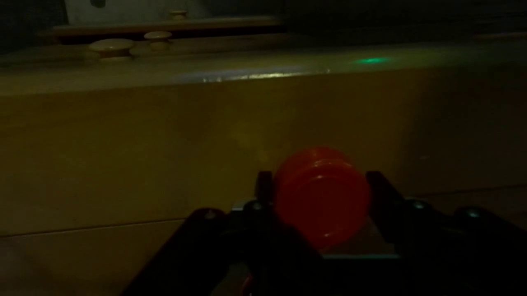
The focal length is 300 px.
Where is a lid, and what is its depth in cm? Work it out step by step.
Pixel: (323, 205)
Opposite edges: (285, 160), (357, 231)
Apparent size = sqrt((357 - 285)^2 + (231 - 160)^2) = 101 px
Real size: about 5.3 cm
Distance = focal length * real size / apparent size = 300 * 5.3 / 101 = 15.7 cm
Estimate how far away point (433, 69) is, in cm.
15.3
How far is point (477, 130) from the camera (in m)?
0.17
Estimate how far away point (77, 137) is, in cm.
15.0
